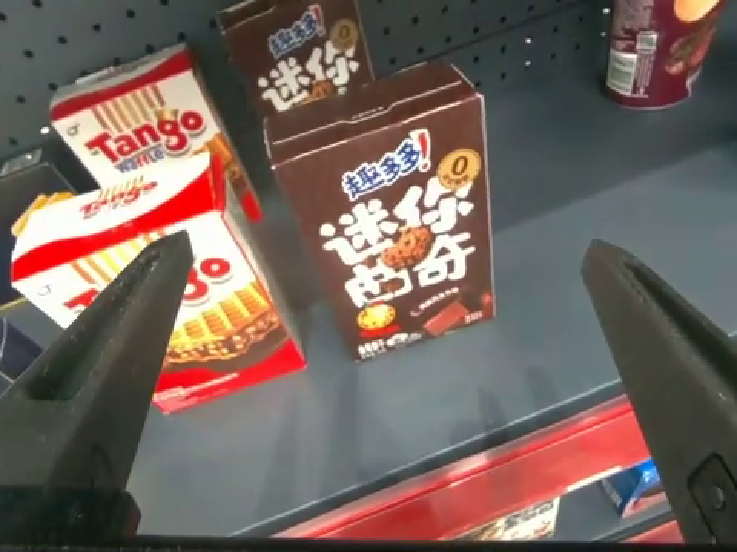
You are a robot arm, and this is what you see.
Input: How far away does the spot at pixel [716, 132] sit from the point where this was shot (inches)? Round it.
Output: Approximately 15 inches
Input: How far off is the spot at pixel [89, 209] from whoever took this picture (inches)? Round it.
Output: Approximately 9 inches
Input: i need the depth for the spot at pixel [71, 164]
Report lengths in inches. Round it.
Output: Approximately 15 inches
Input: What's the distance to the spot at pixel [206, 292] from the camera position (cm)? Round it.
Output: Approximately 25 centimeters
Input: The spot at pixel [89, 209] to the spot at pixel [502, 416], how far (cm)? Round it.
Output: Approximately 24 centimeters
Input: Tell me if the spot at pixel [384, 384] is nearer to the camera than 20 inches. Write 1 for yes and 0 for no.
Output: 1
